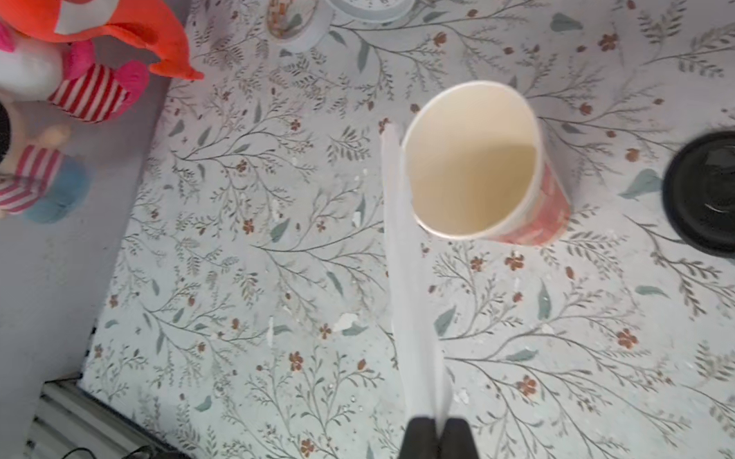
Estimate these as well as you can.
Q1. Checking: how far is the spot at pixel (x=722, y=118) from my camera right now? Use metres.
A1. ~0.324 metres

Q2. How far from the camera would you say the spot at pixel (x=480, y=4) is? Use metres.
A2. ~0.457 metres

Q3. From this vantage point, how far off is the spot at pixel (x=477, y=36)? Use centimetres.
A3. ~45.5 centimetres

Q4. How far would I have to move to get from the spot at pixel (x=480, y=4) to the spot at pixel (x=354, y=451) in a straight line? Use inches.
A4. ~17.1 inches

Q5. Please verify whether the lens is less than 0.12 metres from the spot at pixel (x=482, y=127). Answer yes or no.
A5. No

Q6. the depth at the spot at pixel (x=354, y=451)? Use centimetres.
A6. ~47.1 centimetres

